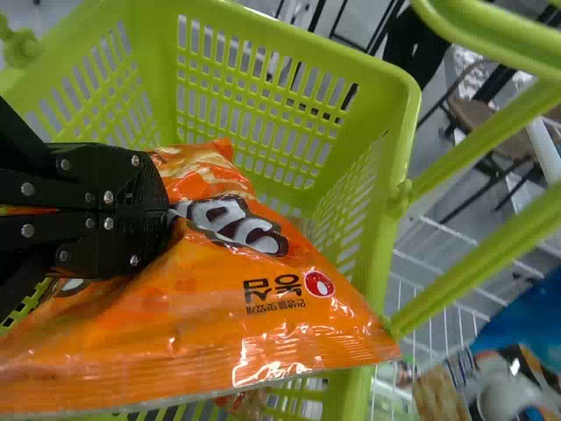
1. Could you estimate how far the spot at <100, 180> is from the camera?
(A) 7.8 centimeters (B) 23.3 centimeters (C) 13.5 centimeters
(C) 13.5 centimeters
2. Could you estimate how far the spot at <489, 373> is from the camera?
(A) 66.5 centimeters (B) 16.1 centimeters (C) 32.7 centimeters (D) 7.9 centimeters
(C) 32.7 centimeters
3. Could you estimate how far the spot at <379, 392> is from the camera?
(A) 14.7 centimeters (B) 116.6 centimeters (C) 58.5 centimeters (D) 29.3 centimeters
(C) 58.5 centimeters
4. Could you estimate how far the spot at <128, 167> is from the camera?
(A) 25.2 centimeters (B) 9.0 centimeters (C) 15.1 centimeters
(C) 15.1 centimeters
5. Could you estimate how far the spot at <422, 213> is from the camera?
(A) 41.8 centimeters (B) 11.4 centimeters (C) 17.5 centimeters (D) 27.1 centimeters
(A) 41.8 centimeters
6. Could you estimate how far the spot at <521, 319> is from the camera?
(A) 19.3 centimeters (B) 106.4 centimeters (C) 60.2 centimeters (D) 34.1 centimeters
(D) 34.1 centimeters
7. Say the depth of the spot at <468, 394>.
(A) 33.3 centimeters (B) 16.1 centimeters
(A) 33.3 centimeters
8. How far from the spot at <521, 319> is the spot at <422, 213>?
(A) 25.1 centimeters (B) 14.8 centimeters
(B) 14.8 centimeters
